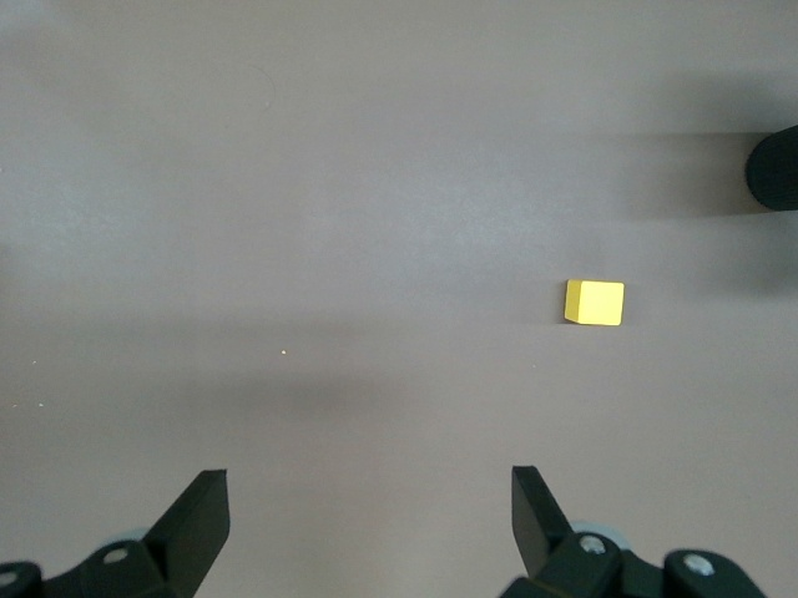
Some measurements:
<question>Is the breadth of the yellow block at pixel (594, 302) smaller than 30 millimeters?
Options: No | Yes</question>
<answer>No</answer>
<question>How far is the yellow block at pixel (594, 302) from me, looking through this camera?
Options: 263 millimeters | 551 millimeters | 1154 millimeters</question>
<answer>551 millimeters</answer>
